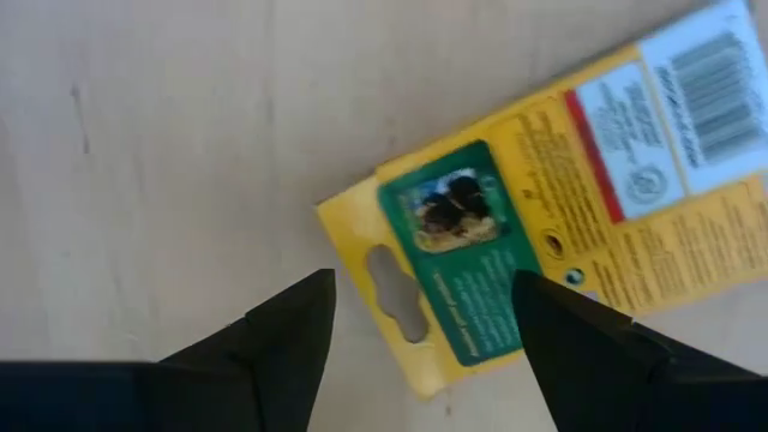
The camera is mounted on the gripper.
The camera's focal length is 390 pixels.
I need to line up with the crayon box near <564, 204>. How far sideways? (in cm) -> Something like 3.8 cm to the right.
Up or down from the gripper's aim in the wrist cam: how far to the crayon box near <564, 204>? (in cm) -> Just 2.3 cm up.
